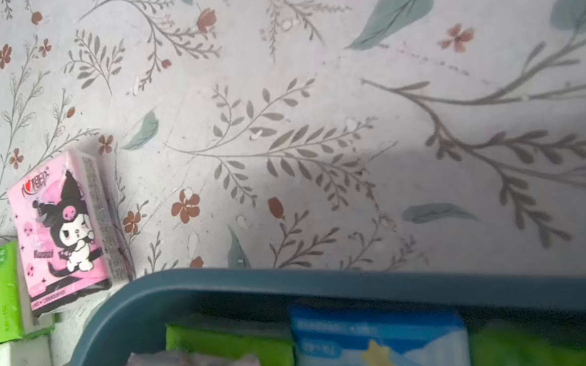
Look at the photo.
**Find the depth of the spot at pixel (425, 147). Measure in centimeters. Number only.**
15.0

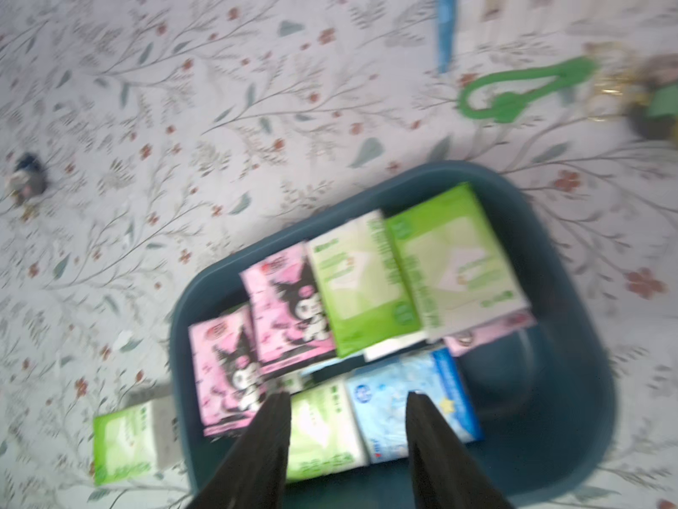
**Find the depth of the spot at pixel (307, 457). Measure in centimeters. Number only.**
19.6

